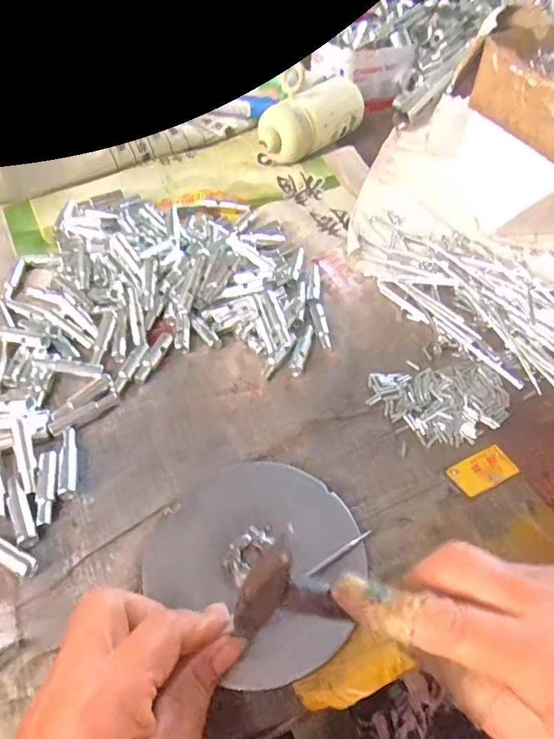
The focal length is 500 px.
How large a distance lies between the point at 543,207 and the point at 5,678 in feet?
1.872

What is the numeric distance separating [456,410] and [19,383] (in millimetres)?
332

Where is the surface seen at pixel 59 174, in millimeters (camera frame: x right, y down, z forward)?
(-242, -217, 561)

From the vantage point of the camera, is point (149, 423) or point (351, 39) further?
point (351, 39)

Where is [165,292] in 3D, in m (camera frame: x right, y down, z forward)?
(-0.099, -0.068, 0.442)

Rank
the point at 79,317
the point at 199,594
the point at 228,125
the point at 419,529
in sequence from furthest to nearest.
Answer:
the point at 228,125
the point at 79,317
the point at 419,529
the point at 199,594

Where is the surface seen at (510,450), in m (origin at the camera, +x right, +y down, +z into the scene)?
(0.164, 0.057, 0.352)

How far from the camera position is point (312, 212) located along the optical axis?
1.846ft

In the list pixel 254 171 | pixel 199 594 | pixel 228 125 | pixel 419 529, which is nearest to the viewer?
pixel 199 594

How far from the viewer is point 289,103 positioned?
586 mm

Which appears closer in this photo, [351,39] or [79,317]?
[79,317]

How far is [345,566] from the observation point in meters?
0.286

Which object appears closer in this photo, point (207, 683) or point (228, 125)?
point (207, 683)

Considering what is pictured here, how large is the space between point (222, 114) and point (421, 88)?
27.5 centimetres

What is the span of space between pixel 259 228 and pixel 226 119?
0.781 ft

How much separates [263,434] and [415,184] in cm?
38.2

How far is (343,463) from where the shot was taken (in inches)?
13.56

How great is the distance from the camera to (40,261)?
1.594 feet

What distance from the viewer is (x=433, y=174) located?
0.587 metres

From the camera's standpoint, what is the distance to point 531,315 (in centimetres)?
42.9

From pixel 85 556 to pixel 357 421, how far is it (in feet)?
0.657

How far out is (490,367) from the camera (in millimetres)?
401

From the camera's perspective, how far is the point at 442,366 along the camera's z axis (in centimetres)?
40.7
